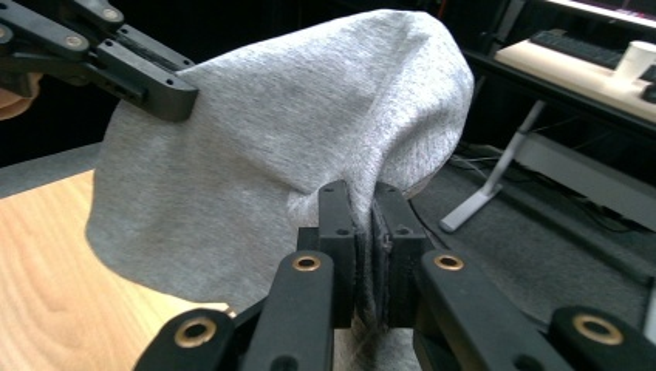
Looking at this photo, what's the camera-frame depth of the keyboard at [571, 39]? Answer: 114.2 centimetres
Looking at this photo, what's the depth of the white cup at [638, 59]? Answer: 89.5 centimetres
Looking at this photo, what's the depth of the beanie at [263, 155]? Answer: 15.7 centimetres
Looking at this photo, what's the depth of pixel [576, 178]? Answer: 135.0 centimetres
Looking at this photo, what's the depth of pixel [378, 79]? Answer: 14.3 centimetres
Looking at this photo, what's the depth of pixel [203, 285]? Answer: 19.2 centimetres
